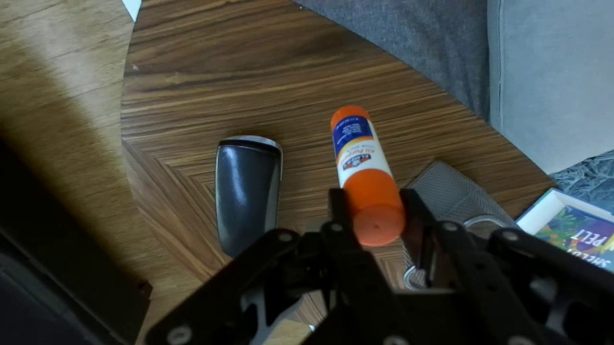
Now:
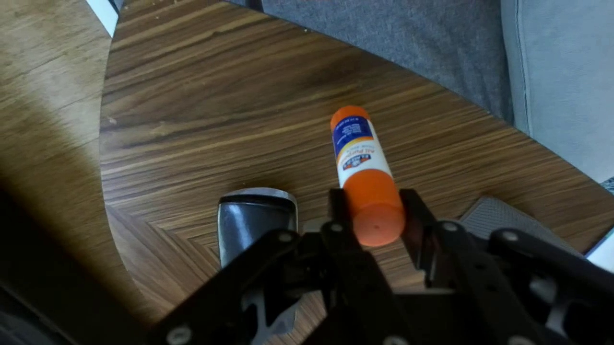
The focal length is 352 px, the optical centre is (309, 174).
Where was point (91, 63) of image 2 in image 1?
[90, 14]
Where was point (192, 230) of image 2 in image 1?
[193, 168]
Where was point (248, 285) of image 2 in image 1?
on the gripper
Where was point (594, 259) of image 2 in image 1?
[522, 223]
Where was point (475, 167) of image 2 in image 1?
[430, 135]
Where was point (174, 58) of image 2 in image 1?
[192, 19]
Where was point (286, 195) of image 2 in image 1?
[274, 144]
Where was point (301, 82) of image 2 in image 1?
[294, 50]
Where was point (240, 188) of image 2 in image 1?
[236, 134]
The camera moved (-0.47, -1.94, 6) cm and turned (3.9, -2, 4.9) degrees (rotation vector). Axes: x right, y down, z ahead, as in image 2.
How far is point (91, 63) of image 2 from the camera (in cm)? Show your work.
Same point in image 1: (90, 14)
Lens distortion: small
With the camera's turn undone = (90, 14) rotated by (-3.9, 2, -4.9) degrees = (101, 63)
Shift in x = 101 - 91 = 10 px
Pixels from centre = 101 - 309 = -208 px
Depth = (focal length · move right - pixels from centre · move ahead) / shift = (352 · (-0.47) - (-208) · 6) / 10 = (-165.44 - (-1248)) / 10 = 1082.56 / 10 = 108.3 cm
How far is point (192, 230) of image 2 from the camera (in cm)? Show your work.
Same point in image 1: (193, 168)
Lens distortion: small
With the camera's turn undone = (193, 168) rotated by (-3.9, 2, -4.9) degrees = (207, 201)
Shift in y = 201 - 230 = -29 px
Pixels from centre = 201 - 174 = 27 px
Depth = (focal length · move down - pixels from centre · move ahead) / shift = (352 · (-1.94) - 27 · 6) / (-29) = (-682.88 - 162) / (-29) = -844.88 / (-29) = 29.1 cm
